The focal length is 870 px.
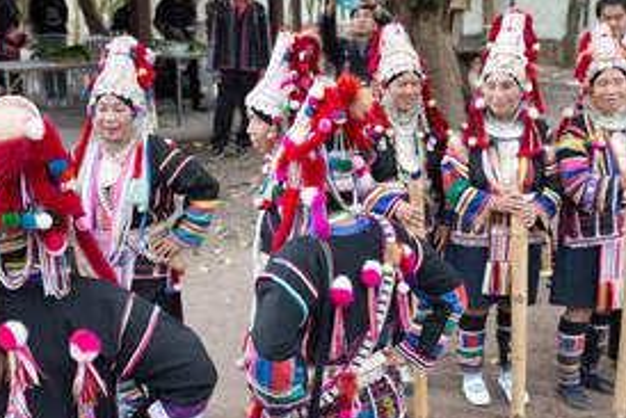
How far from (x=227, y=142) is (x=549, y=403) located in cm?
651

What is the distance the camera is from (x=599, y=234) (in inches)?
176

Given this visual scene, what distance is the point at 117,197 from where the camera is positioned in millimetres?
3867

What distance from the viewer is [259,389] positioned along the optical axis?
246 cm

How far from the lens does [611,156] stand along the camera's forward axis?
14.5ft

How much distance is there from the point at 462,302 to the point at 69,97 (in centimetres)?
1298

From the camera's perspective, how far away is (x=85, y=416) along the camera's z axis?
76.7 inches

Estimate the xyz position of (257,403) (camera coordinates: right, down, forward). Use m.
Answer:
(-0.17, 0.59, 2.62)

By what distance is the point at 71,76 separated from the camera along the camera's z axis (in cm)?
1537

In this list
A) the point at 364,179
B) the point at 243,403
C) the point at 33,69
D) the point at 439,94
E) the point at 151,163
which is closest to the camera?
the point at 364,179

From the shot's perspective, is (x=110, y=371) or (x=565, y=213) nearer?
(x=110, y=371)

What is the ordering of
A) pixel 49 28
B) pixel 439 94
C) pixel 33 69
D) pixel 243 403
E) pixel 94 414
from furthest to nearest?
pixel 49 28, pixel 33 69, pixel 439 94, pixel 243 403, pixel 94 414

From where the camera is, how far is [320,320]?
98.0 inches

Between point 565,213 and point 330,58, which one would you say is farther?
point 330,58

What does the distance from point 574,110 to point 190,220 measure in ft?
6.79

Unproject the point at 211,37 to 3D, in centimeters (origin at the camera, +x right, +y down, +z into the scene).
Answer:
(-123, -208, 1068)

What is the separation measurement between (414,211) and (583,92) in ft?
3.84

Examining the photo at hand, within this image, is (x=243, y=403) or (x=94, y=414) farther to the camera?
(x=243, y=403)

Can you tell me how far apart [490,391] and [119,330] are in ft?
11.1

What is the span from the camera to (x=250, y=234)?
7.94m

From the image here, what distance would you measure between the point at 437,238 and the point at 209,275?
241 cm

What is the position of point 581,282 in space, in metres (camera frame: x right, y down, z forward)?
(1.41, 0.39, 4.56)

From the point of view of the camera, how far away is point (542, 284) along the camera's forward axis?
22.4 feet
